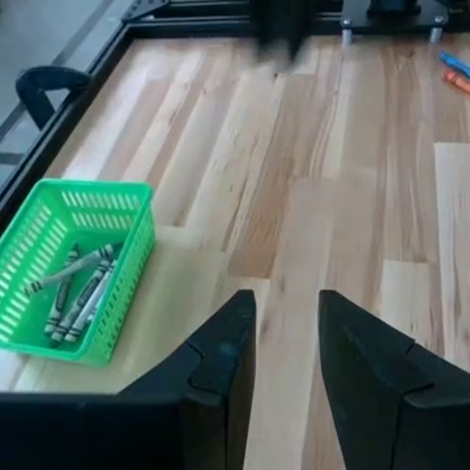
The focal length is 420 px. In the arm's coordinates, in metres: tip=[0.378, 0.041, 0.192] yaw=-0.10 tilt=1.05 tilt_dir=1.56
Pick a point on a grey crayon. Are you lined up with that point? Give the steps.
Grey crayon: pixel (59, 304)
Where the gripper would land if it went straight down: below the picture
Offset right in the picture ~ -0.200 m
Offset up in the picture ~ 0.126 m
Picture right, in the arm's axes = (cos(yaw), sin(yaw)) = (cos(-0.10), sin(-0.10)) = (0.995, -0.100)
Picture up, in the arm's axes = (-sin(yaw), cos(yaw)) = (0.100, 0.995)
Move = offset right * picture right + offset up * picture up = -0.200 * (0.995, -0.100) + 0.126 * (0.100, 0.995) = (-0.186, 0.145) m
Goal = tip + move = (0.378, 0.041) + (-0.186, 0.145) = (0.192, 0.186) m
Length of the move = sqrt((-0.186)**2 + 0.145**2) = 0.236 m
Lined up (within 0.02 m)? 0.236 >= 0.02, so no
